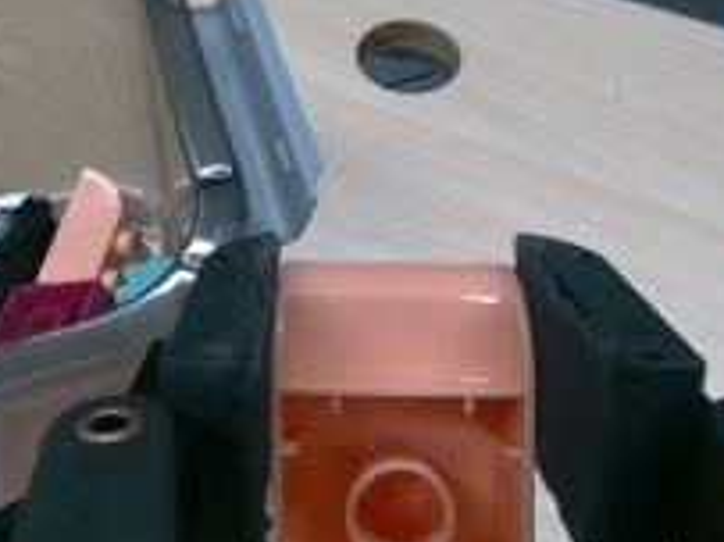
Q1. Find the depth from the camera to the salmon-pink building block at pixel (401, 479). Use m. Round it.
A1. 0.09

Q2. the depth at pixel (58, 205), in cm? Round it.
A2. 31

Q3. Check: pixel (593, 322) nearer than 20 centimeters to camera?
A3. yes

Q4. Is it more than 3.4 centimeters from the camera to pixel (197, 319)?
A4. yes

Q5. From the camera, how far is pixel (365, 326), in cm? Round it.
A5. 9

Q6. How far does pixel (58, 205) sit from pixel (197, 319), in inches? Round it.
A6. 10

